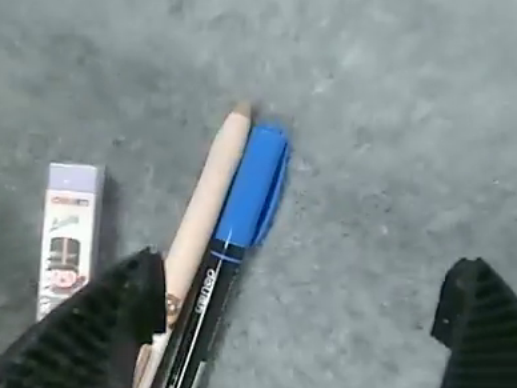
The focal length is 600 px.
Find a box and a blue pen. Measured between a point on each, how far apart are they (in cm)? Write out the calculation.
Box: at (75, 186), depth ~ 19.3 cm
Blue pen: at (243, 226), depth ~ 20.1 cm
Gap in the image plane ~ 5.6 cm
Depth gap = 20.1 - 19.3 = 0.8 cm
Straight-line distance = sqrt(gap in the image plane**2 + depth gap**2) = sqrt(5.6**2 + 0.8**2) = 5.7 cm
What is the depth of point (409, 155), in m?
0.206
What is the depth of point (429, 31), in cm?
20.5
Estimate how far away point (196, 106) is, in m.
0.207
